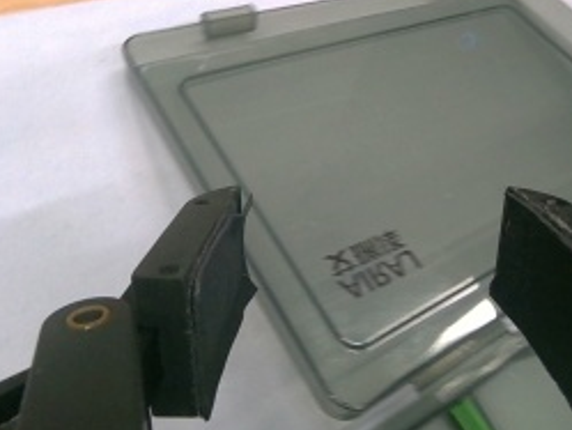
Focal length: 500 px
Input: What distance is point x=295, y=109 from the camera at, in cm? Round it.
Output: Depth: 18 centimeters.
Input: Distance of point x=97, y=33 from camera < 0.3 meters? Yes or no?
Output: Yes
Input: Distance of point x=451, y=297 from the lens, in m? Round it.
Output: The depth is 0.16 meters.
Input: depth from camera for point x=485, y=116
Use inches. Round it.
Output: About 8 inches from the camera.
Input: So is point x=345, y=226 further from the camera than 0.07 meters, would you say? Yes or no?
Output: Yes
